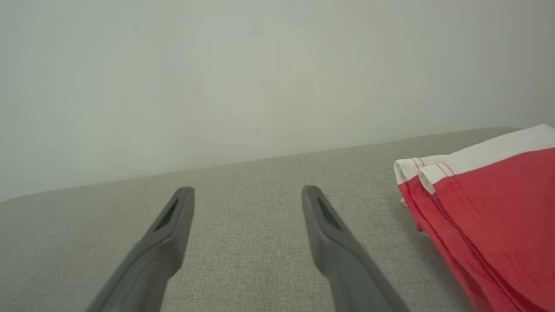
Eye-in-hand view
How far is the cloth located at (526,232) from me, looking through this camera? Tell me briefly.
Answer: 170 millimetres from the camera.
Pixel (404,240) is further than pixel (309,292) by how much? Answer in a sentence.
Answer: My estimate is 31 millimetres.
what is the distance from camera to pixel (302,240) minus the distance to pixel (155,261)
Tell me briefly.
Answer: Around 180 millimetres deeper.
